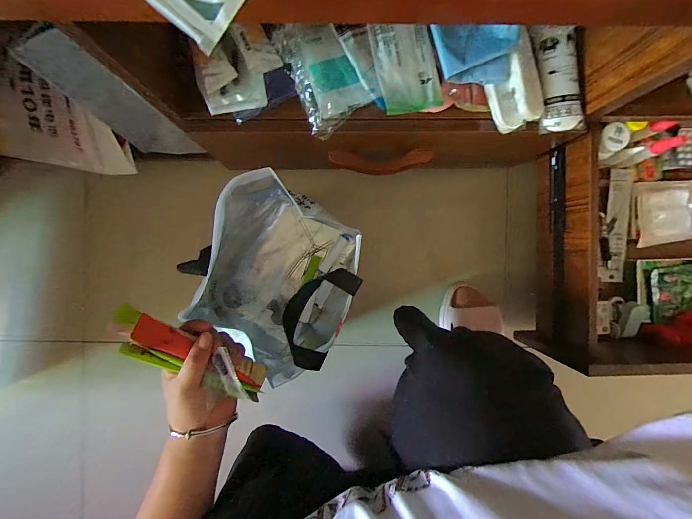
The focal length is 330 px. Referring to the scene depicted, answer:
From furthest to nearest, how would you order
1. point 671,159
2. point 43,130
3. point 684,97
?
point 671,159
point 43,130
point 684,97

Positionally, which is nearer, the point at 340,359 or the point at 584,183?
the point at 584,183

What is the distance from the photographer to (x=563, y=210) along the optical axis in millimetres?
509

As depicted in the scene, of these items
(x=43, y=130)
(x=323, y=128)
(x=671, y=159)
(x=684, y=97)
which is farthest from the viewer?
(x=671, y=159)

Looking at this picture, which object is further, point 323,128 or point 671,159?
point 671,159

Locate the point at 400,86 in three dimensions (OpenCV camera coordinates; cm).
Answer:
(6.1, -19.5, 37.5)

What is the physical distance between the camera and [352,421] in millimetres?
612

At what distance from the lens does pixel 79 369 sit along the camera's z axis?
0.714 m

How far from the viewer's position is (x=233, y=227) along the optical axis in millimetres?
517

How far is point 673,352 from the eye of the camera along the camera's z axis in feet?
1.717

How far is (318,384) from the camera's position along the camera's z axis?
0.604 meters

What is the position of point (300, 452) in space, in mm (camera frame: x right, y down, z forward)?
(-81, 344, 595)

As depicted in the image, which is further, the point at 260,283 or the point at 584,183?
the point at 260,283

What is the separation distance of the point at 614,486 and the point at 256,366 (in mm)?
313

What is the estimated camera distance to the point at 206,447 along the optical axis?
32.9 cm

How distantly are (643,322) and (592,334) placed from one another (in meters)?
0.147

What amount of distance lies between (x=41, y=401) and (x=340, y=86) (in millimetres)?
896

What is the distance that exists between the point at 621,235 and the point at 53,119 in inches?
36.37

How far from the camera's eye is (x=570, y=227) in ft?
1.616

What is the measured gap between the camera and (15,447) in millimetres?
758

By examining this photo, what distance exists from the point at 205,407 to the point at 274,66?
371mm

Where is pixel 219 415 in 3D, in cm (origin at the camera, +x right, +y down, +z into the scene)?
(-12.5, 15.4, 32.9)

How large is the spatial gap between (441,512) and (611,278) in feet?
1.698
